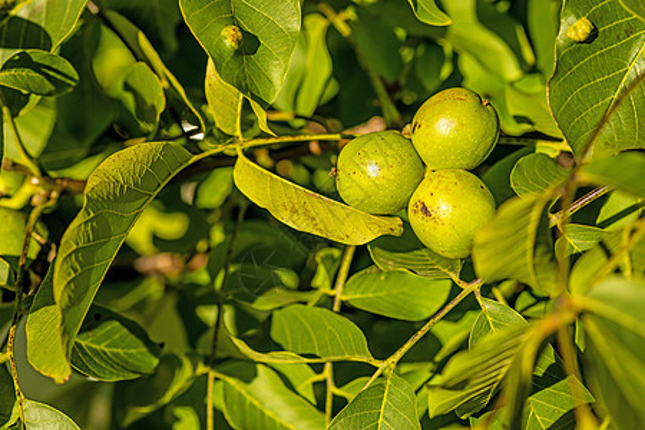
Query: What's the distance from my viewpoint to the shaded leaf located at 108,224?
Result: 18.1 inches.
Query: At what distance from the camera does the cluster of green walnut located at 427,171 appear?
Result: 19.5 inches.
Query: How far should the jaws open to grab the green walnut fruit located at 450,211?
Result: 1.5 inches.
Query: Width of the cluster of green walnut located at 427,171 please.
Result: 2.9 inches.
Query: The small unripe fruit located at 455,129 width?
Result: 1.6 inches.
